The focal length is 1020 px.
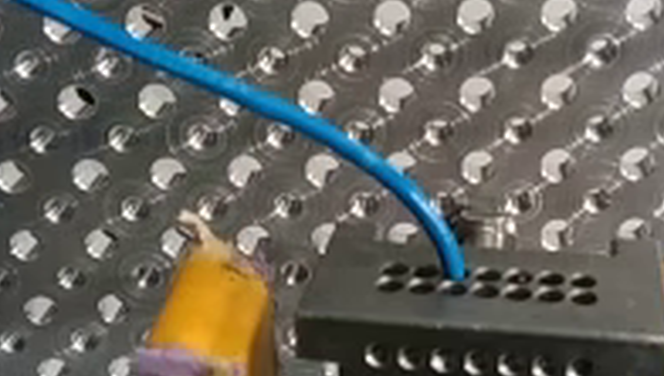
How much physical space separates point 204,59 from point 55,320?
9.1 cm

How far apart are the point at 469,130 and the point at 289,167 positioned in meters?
0.05

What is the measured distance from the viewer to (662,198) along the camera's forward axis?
0.866 ft

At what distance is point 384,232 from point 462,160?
0.03 meters

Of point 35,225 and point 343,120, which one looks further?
point 35,225

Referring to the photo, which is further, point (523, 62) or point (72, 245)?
point (72, 245)

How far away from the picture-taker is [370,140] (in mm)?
267

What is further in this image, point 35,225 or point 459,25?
point 35,225

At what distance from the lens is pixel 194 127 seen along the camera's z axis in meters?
0.27

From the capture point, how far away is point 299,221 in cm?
27.9

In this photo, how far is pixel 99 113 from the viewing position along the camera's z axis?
0.27 m

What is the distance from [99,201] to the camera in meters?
0.28

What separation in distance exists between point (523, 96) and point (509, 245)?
0.131ft

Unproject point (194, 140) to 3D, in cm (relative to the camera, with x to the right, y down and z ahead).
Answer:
(-3.6, -1.3, 27.3)

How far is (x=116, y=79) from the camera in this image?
26.8 centimetres

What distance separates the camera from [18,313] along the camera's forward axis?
0.982 feet

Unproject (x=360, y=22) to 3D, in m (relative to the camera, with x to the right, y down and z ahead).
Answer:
(0.007, -0.042, 0.254)
